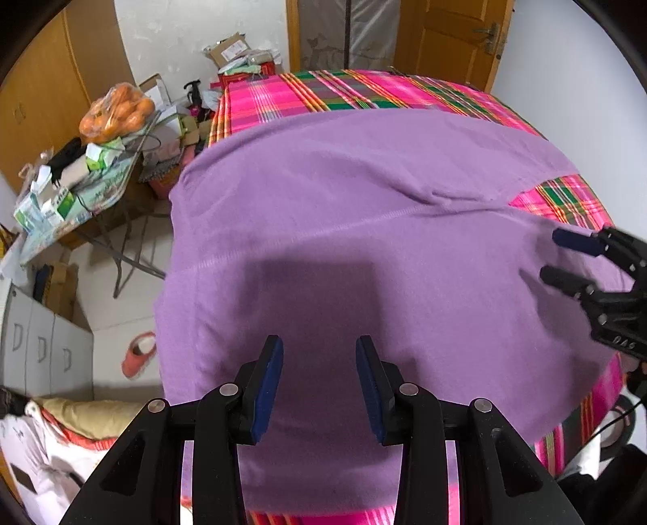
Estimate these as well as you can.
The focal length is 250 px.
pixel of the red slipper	139,353
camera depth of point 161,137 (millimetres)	1008
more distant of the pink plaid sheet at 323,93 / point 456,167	pink plaid sheet at 323,93
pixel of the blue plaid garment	no blue plaid garment in view
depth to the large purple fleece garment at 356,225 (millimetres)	186
